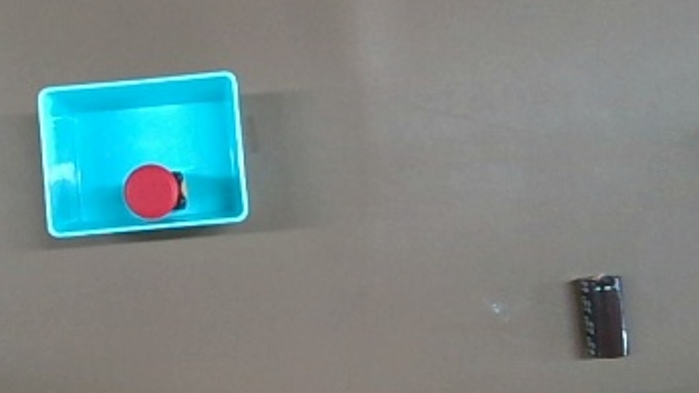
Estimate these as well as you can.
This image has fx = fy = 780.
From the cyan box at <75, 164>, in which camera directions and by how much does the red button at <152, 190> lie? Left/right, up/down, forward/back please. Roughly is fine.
Right by 71 mm, down by 21 mm, back by 83 mm

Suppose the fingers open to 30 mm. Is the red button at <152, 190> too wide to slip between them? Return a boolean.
True

